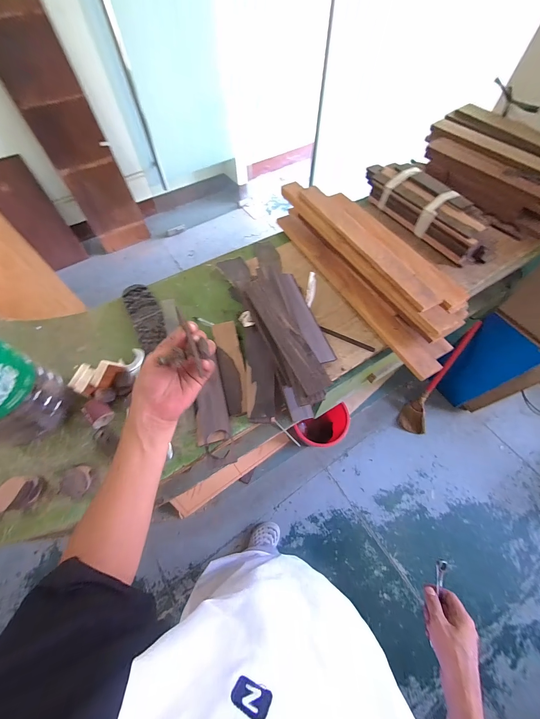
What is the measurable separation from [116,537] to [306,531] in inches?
47.93

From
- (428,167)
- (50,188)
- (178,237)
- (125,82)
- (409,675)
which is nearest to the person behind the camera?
(428,167)

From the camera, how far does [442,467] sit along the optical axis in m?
1.442

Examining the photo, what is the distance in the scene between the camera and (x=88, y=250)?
2240 millimetres

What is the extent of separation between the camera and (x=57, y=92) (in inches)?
65.50

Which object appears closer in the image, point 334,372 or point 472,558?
point 334,372

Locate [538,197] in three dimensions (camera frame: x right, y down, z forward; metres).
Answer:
(0.709, -0.428, 0.708)

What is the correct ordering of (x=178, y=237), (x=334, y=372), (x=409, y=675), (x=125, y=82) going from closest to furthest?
(x=334, y=372)
(x=409, y=675)
(x=125, y=82)
(x=178, y=237)

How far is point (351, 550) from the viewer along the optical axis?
127.3cm

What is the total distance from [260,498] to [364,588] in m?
0.593

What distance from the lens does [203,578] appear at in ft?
1.715

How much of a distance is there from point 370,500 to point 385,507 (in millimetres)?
78

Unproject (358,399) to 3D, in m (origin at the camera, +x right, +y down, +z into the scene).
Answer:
(0.510, 0.232, 1.540)

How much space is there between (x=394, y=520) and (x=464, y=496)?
0.397 metres

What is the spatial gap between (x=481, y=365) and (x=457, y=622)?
50.65 inches

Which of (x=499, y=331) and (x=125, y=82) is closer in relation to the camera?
(x=499, y=331)

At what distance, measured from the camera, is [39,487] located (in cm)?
45.6

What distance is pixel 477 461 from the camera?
1.450 m

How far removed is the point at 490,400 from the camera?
4.793 ft

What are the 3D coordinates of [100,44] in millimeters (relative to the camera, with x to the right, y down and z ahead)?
(-898, -1665, 1413)

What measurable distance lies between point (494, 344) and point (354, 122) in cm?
124.4

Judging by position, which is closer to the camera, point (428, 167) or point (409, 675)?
point (428, 167)

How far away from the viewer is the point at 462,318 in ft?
1.882
